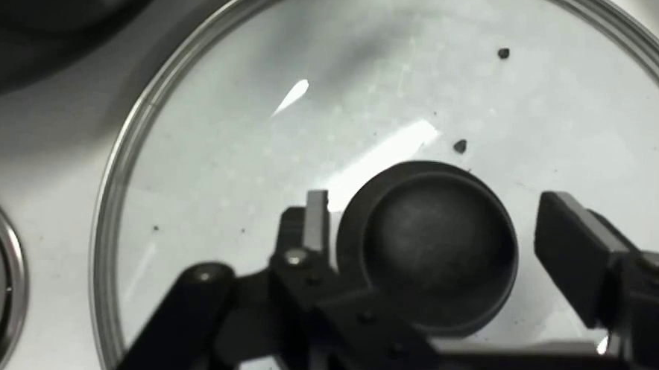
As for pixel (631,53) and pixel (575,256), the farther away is pixel (631,53).
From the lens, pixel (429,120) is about 23 centimetres away.
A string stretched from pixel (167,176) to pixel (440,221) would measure 12 centimetres.
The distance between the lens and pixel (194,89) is 23 centimetres.
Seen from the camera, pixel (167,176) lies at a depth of 23 centimetres.
